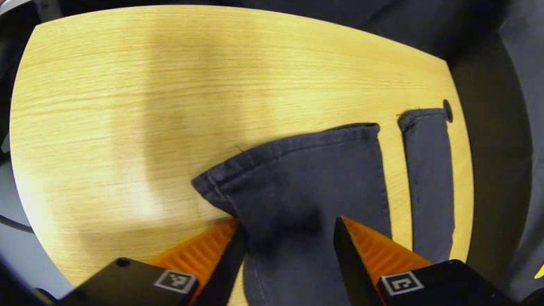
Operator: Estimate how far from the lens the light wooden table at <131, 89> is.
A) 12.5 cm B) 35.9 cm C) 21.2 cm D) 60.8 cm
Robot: A) 12.5 cm
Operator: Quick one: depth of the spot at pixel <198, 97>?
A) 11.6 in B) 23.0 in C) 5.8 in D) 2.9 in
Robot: C) 5.8 in
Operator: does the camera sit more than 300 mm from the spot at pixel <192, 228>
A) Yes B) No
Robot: B) No
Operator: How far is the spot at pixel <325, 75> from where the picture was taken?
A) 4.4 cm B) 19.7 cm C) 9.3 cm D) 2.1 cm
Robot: B) 19.7 cm
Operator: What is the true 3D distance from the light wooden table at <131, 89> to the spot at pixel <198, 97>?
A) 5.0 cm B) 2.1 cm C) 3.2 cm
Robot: A) 5.0 cm
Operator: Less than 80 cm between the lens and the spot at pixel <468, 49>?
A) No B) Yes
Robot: B) Yes
